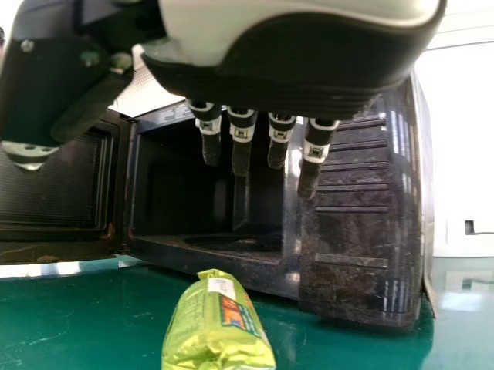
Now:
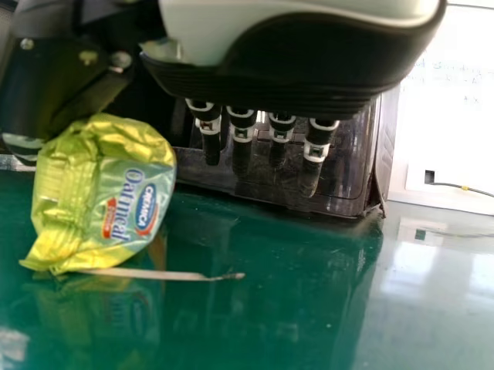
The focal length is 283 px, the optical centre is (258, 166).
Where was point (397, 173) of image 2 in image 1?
[438, 229]
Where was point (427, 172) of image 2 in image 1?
[466, 222]
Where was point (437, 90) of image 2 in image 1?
[467, 138]
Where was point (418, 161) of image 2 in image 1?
[458, 213]
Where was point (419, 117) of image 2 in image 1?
[453, 169]
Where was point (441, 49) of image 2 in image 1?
[465, 95]
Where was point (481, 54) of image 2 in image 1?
out of view
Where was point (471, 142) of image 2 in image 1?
out of view
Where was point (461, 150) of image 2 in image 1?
out of view
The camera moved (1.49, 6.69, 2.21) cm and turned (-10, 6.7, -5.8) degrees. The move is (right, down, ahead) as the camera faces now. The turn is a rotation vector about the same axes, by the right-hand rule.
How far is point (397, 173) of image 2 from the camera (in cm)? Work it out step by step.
In image 1: (438, 229)
Lens distortion: too large to triangulate
Depth: about 64.3 cm
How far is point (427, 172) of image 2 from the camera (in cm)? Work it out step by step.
In image 1: (466, 222)
Lens distortion: too large to triangulate
Depth: about 60.8 cm
